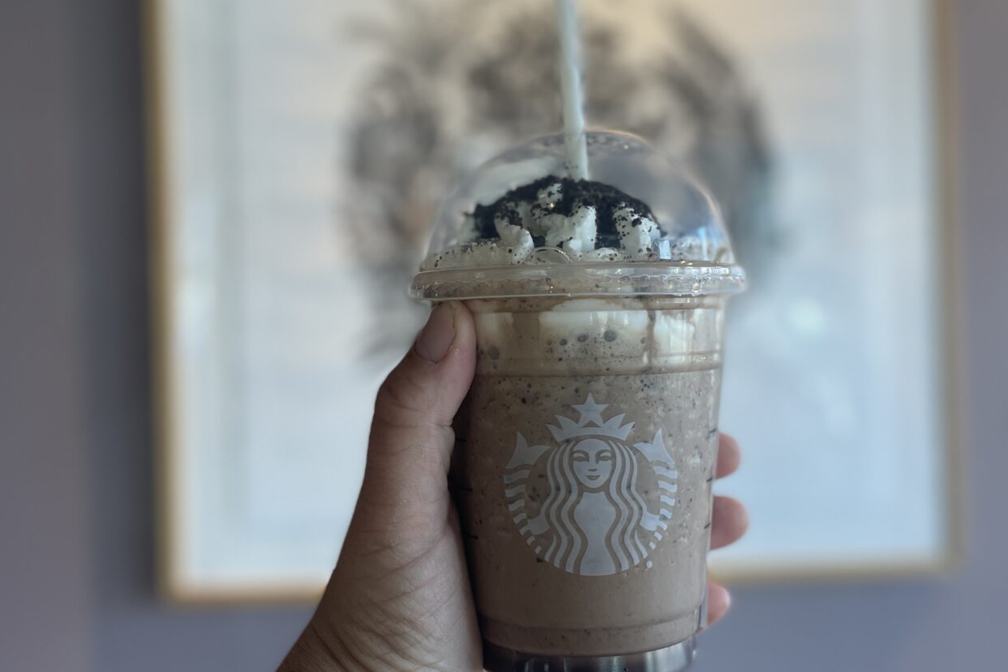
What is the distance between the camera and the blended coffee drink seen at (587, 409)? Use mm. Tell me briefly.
The distance from the camera to the blended coffee drink seen at (587, 409) is 416mm.
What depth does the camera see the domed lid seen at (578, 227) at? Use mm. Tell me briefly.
The distance between the lens and the domed lid seen at (578, 227) is 421mm.
